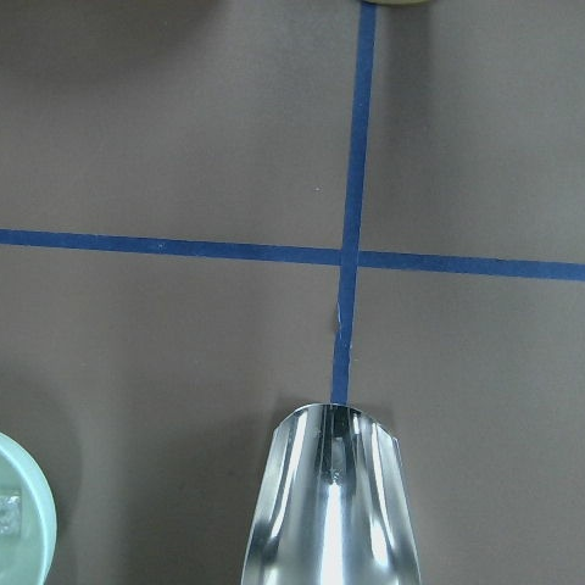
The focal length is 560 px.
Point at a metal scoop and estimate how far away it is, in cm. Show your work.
Position in the image: (332, 514)
Edges: (258, 494), (404, 494)
Apparent size = 404 - 258 = 146 px
True size ≈ 8.2 cm
Distance from the camera = focal length · true size / apparent size = 560 · 8.2 / 146 = 31.5 cm
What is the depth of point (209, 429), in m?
0.35
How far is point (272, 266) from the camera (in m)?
0.35
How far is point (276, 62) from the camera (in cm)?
35.4
